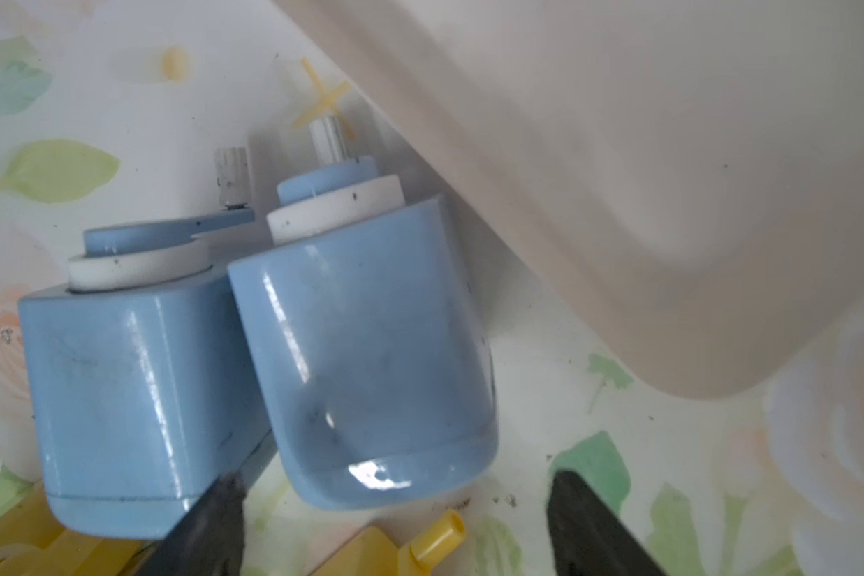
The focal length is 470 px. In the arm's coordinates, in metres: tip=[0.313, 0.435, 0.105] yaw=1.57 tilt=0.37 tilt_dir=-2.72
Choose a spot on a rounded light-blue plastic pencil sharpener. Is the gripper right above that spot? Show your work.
Rounded light-blue plastic pencil sharpener: pixel (363, 352)
Going straight down, the gripper lands at: (408, 450)
Offset right in the picture ≈ -0.011 m
Offset up in the picture ≈ 0.021 m
Picture right, in the arm's axes = (cos(yaw), sin(yaw)) = (cos(1.57), sin(1.57)) = (0.001, 1.000)
Picture up, in the arm's axes = (-sin(yaw), cos(yaw)) = (-1.000, 0.001)
Move = offset right × picture right + offset up × picture up = -0.011 × (0.001, 1.000) + 0.021 × (-1.000, 0.001) = (-0.021, -0.011) m
Goal = tip + move = (0.313, 0.435) + (-0.021, -0.011) = (0.292, 0.424) m
Distance to move = √((-0.021)² + (-0.011)²) = 0.024 m
Lined up (within 0.02 m)? 0.024 ≥ 0.02, so no
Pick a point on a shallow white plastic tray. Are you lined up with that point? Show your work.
Shallow white plastic tray: pixel (682, 77)
Going straight down, the gripper lands at: (408, 450)
Offset right in the picture ≈ 0.080 m
Offset up in the picture ≈ 0.088 m
Picture right, in the arm's axes = (cos(yaw), sin(yaw)) = (cos(1.57), sin(1.57)) = (0.001, 1.000)
Picture up, in the arm's axes = (-sin(yaw), cos(yaw)) = (-1.000, 0.001)
Move = offset right × picture right + offset up × picture up = 0.080 × (0.001, 1.000) + 0.088 × (-1.000, 0.001) = (-0.088, 0.080) m
Goal = tip + move = (0.313, 0.435) + (-0.088, 0.080) = (0.225, 0.515) m
Distance to move = √((-0.088)² + 0.080²) = 0.119 m
Lined up (within 0.02 m)? 0.119 ≥ 0.02, so no
